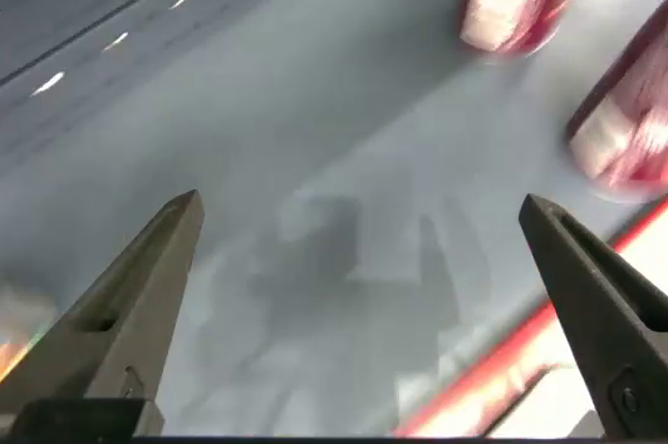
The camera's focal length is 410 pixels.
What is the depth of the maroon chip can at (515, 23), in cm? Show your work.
Physical size ≈ 6.1 cm
Endpoints: (463, 23), (556, 23)
Apparent size = 556 - 463 = 93 px
Distance from the camera = focal length × physical size / apparent size = 410 × 6.1 / 93 = 26.9 cm
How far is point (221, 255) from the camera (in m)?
0.259
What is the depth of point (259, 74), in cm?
30.7
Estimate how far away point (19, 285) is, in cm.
26.7
